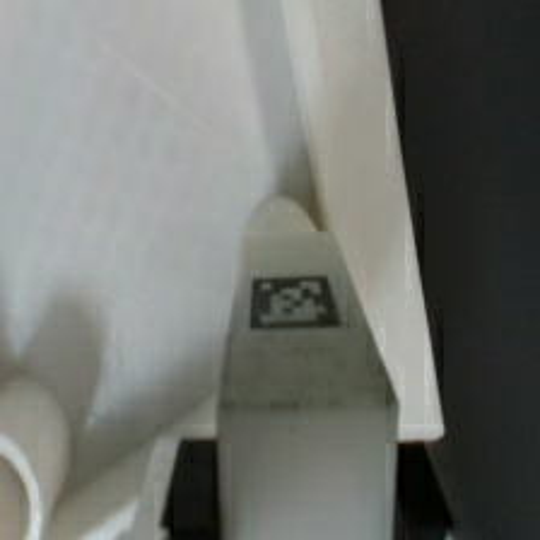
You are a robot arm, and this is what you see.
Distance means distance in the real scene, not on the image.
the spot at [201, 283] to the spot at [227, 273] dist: 0.4 inches
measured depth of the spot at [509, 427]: 6.8 inches
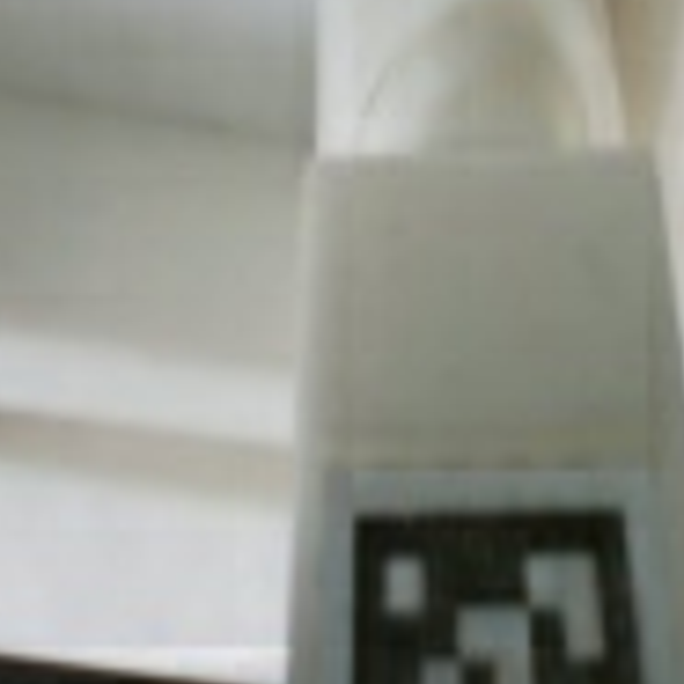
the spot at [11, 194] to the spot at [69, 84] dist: 0.5 inches
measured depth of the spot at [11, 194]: 5.3 inches
